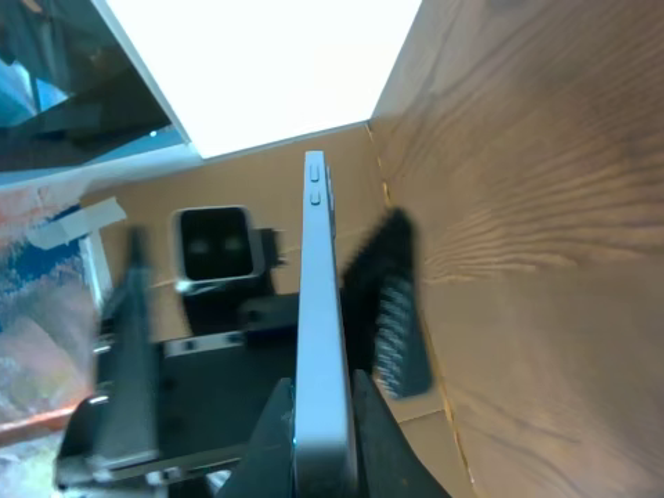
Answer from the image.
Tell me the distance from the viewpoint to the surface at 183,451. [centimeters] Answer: 15 cm from the camera.
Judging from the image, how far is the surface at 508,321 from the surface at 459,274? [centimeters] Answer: The distance is about 13 cm.
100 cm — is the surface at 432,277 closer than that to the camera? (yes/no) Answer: yes
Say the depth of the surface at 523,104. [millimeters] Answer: Around 417 mm.
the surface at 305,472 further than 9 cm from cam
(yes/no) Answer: no
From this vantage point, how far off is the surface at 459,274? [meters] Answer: Roughly 0.66 m.
